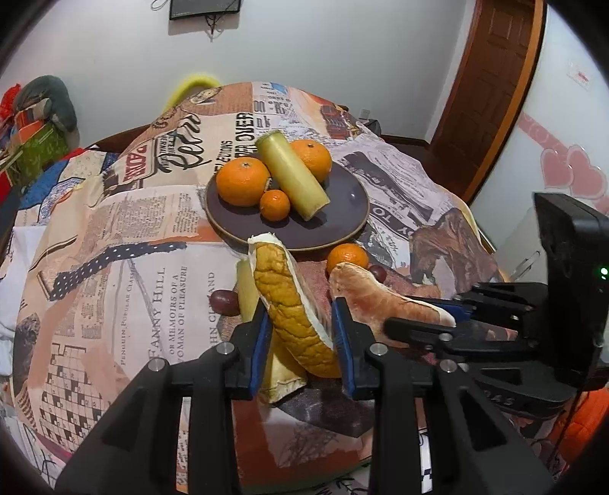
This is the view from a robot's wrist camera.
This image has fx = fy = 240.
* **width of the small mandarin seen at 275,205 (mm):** 33
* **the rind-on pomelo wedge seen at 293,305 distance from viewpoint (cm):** 10
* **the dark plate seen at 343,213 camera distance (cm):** 27
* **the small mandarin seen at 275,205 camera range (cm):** 23
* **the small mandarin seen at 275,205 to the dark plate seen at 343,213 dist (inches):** 3
